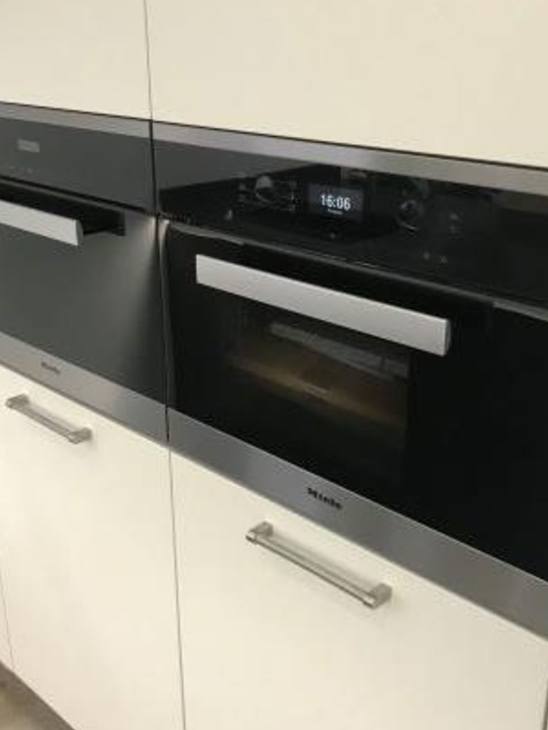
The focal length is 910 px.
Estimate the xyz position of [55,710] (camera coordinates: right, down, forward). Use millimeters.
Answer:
(-448, 707, 1844)

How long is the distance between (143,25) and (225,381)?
446 mm

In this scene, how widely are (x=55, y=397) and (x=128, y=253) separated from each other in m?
0.35

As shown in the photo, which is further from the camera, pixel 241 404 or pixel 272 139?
pixel 241 404

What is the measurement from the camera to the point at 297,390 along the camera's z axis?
43.3 inches

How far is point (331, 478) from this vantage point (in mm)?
1070

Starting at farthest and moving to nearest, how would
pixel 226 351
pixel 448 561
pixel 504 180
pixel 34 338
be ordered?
pixel 34 338, pixel 226 351, pixel 448 561, pixel 504 180

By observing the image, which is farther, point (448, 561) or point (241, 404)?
point (241, 404)

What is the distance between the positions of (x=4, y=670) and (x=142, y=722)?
0.71m

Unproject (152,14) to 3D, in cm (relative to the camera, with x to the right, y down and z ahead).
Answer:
(-14, -41, 106)

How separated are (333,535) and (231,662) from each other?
35cm

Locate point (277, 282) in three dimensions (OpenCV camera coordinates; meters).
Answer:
(0.00, -0.09, 1.00)

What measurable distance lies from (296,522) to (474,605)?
0.84ft

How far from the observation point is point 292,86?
94 cm

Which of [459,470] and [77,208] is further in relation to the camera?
[77,208]

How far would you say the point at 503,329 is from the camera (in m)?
0.85

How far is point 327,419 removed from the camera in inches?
42.2

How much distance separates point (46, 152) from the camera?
4.32ft

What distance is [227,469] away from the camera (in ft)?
3.92

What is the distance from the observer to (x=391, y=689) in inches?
42.0

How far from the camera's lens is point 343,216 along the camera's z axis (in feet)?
3.13

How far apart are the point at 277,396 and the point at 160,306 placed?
21cm

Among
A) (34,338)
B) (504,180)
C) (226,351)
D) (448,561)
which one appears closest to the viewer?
(504,180)
